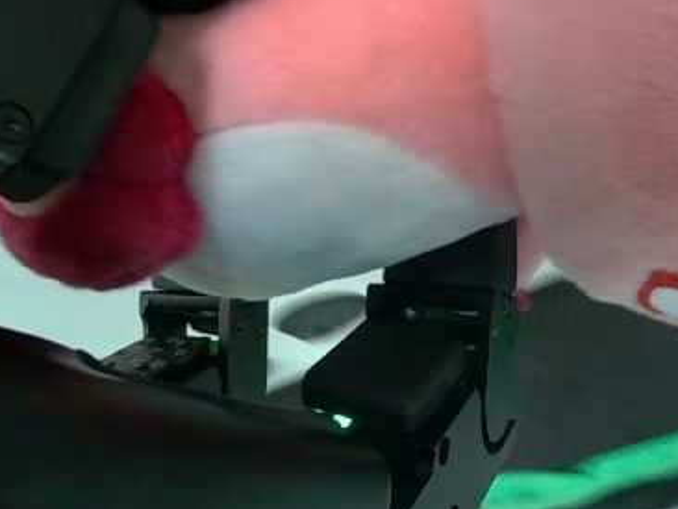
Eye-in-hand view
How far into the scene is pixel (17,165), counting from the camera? 6.9 cm
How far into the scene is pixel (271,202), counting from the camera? 8.1 cm
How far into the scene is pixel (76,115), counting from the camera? 6.9 cm
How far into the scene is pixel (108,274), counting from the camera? 8.3 cm
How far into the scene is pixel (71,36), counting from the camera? 6.7 cm
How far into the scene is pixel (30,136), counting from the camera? 6.6 cm
